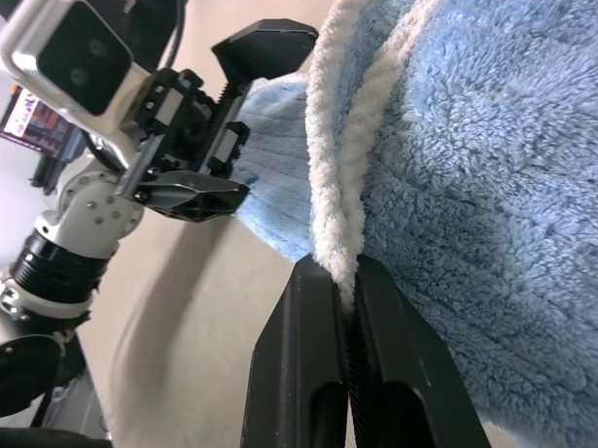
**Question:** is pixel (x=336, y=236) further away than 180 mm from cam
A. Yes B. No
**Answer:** B

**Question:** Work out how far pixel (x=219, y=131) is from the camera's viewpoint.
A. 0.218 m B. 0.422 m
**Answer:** A

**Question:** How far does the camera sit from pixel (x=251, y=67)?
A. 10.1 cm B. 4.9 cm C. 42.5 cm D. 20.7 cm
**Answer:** D

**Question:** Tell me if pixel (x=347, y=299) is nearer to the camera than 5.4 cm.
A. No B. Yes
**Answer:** A

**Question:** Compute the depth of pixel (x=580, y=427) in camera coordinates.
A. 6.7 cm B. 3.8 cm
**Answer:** A

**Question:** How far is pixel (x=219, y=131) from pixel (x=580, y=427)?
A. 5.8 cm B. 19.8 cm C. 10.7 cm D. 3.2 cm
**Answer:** B

